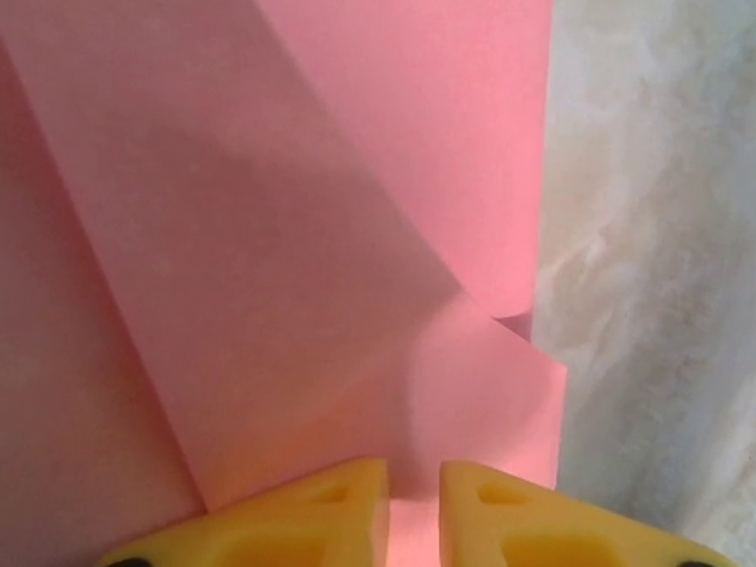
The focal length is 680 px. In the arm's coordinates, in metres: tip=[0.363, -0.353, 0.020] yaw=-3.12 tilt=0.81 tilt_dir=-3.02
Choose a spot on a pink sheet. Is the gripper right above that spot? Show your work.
Pink sheet: at (248, 116)
Going straight down, the gripper lands at: (406, 486)
Error right in the picture ≈ -0.020 m
Error up in the picture ≈ 0.054 m
Picture right, in the arm's axes = (cos(yaw), sin(yaw)) = (cos(-3.12), sin(-3.12)) = (-1.000, -0.022)
Picture up, in the arm's axes = (-sin(yaw), cos(yaw)) = (0.022, -1.000)
Move = error right × picture right + error up × picture up = -0.020 × (-1.000, -0.022) + 0.054 × (0.022, -1.000) = (0.021, -0.054) m
Goal = tip + move = (0.363, -0.353) + (0.021, -0.054) = (0.384, -0.407) m
Length of the move = √(0.021² + (-0.054)²) = 0.058 m
Lined up (within 0.02 m)? 0.058 ≥ 0.02, so no
